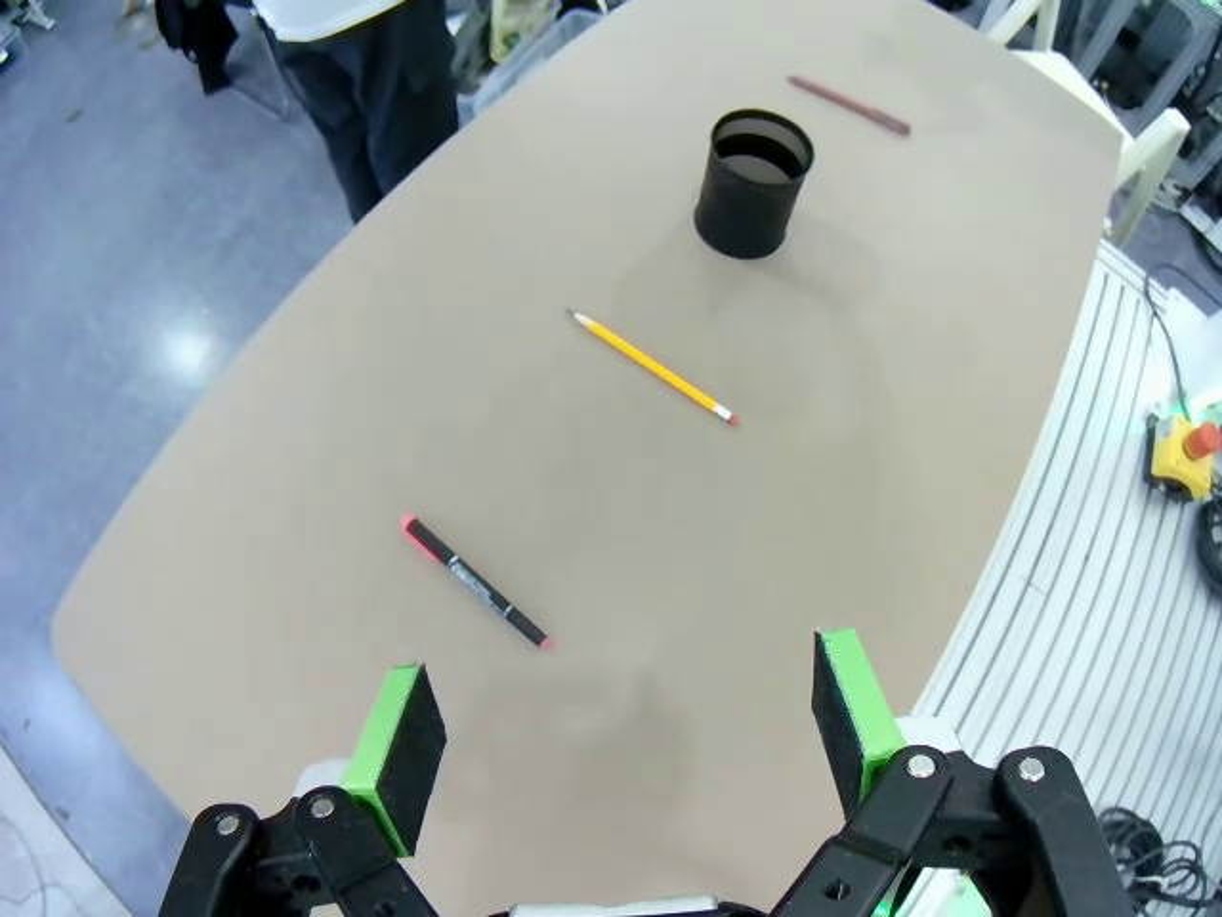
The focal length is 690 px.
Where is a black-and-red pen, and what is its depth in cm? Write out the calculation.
Pixel: (476, 585)
Endpoints: (403, 520), (546, 644)
Apparent size = √((546 − 403)² + (644 − 520)²) = 189 px
True size ≈ 13.5 cm
Distance = focal length × true size ÷ apparent size = 690 × 13.5 ÷ 189 = 49.3 cm
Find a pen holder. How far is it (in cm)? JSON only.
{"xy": [757, 186], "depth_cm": 47.9}
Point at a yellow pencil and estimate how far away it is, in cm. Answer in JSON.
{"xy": [653, 365], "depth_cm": 53.0}
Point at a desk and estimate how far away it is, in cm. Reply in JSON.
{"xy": [898, 438], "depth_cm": 52.1}
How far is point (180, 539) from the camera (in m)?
0.483
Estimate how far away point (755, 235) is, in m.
0.539
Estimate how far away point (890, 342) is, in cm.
54.7
